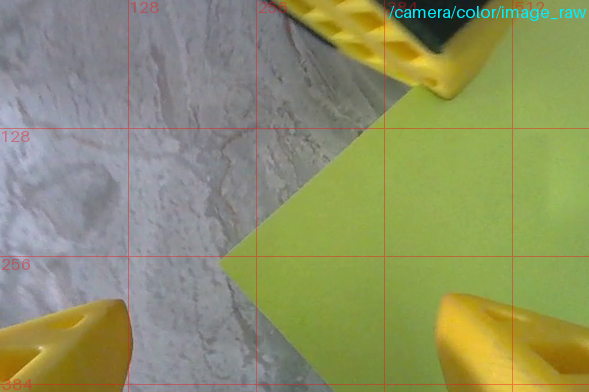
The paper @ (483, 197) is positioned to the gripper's right.
